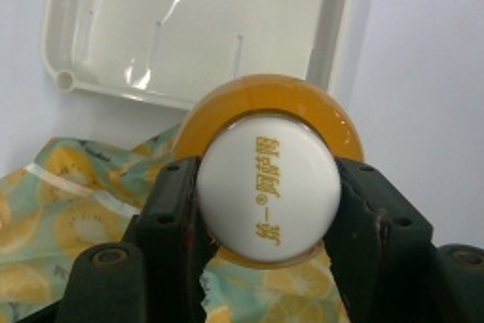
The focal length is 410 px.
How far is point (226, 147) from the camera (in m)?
0.09
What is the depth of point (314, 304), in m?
0.30
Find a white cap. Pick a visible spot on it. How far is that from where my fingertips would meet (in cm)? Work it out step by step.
Where the fingertips would meet: at (265, 202), depth ~ 11.2 cm
White cap: at (268, 177), depth ~ 9.0 cm
Forward = object depth - fingertip depth = 9.0 - 11.2 = -2.2 cm
Right of the fingertips ~ -0.1 cm
Down from the fingertips ~ -0.7 cm
Total distance = sqrt(forward**2 + right**2 + down**2) = sqrt((-2.2)**2 + (-0.1)**2 + (-0.7)**2) = 2.3 cm
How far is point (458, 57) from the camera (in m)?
0.29
